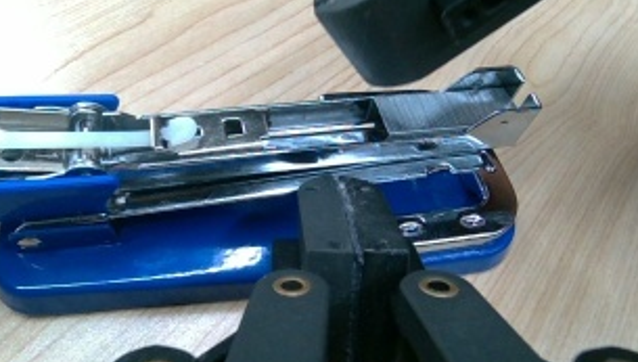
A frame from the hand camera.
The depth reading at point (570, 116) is 0.178 metres.
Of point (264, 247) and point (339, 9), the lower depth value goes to point (339, 9).
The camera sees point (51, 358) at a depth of 0.094 metres.
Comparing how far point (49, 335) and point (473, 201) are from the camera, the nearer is point (49, 335).
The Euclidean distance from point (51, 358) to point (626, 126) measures 0.203 metres.
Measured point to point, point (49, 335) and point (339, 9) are 0.094 metres apart.
